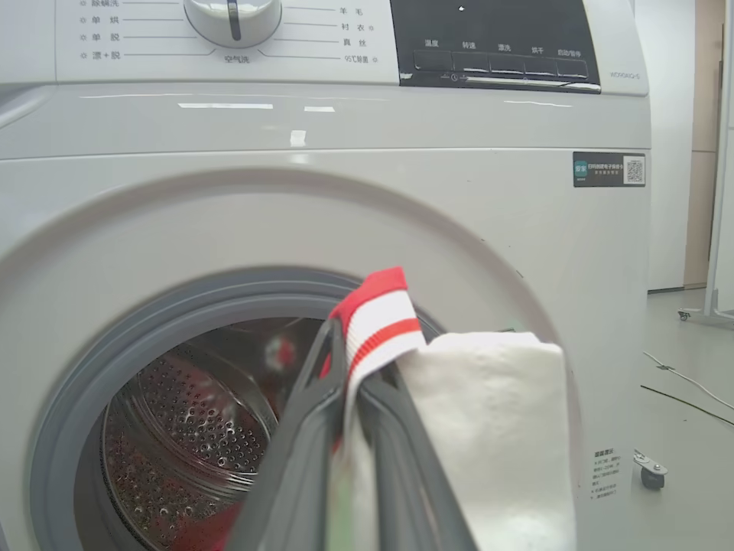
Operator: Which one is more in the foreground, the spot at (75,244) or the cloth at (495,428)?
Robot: cloth at (495,428)
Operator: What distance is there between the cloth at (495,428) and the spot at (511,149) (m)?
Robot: 0.200
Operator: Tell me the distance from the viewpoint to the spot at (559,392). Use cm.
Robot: 8.1
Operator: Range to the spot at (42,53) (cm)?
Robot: 17.1
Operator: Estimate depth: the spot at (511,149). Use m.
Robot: 0.235
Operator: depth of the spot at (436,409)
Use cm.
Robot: 8.2
